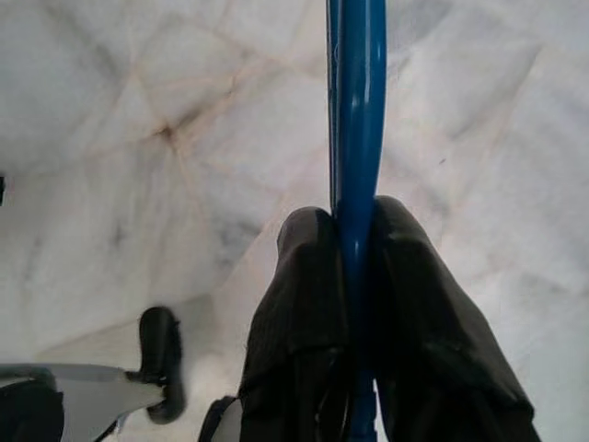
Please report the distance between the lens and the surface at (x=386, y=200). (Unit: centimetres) 8.2 cm
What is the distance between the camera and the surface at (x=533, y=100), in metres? 0.652 m
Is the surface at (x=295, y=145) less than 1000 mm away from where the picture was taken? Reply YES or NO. YES
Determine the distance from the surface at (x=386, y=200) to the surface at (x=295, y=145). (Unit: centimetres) 59.3 cm
